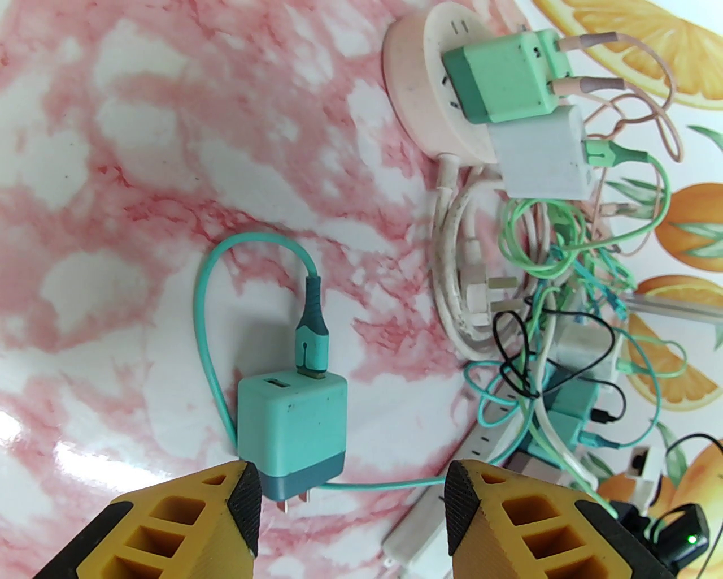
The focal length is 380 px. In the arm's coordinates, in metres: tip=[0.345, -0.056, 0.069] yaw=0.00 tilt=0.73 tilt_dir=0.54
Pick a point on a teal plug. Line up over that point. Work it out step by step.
Teal plug: at (291, 421)
Going straight down, the gripper lands at: (251, 409)
Gap right in the image ~ 0.011 m
Gap up in the image ~ -0.005 m
Image right, in the arm's axes = (cos(yaw), sin(yaw)) = (cos(0.00), sin(0.00)) = (1.000, 0.000)
Image up, in the arm's axes = (-sin(yaw), cos(yaw)) = (0.000, 1.000)
Move = gap right * image right + gap up * image up = 0.011 * (1.000, 0.000) + (-0.005) * (0.000, 1.000) = (0.011, -0.005) m
Goal = tip + move = (0.345, -0.056) + (0.011, -0.005) = (0.356, -0.061) m
Length of the move = sqrt(0.011**2 + (-0.005)**2) = 0.012 m
Lined up already (within 0.02 m)? 0.012 < 0.02, so yes
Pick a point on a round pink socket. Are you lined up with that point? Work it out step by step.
Round pink socket: at (418, 91)
Going straight down, the gripper lands at: (251, 409)
Gap right in the image ~ 0.083 m
Gap up in the image ~ 0.131 m
Image right, in the arm's axes = (cos(yaw), sin(yaw)) = (cos(0.00), sin(0.00)) = (1.000, 0.000)
Image up, in the arm's axes = (-sin(yaw), cos(yaw)) = (0.000, 1.000)
Move = gap right * image right + gap up * image up = 0.083 * (1.000, 0.000) + 0.131 * (0.000, 1.000) = (0.083, 0.131) m
Goal = tip + move = (0.345, -0.056) + (0.083, 0.131) = (0.428, 0.075) m
Length of the move = sqrt(0.083**2 + 0.131**2) = 0.155 m
Lined up (within 0.02 m)? 0.155 >= 0.02, so no
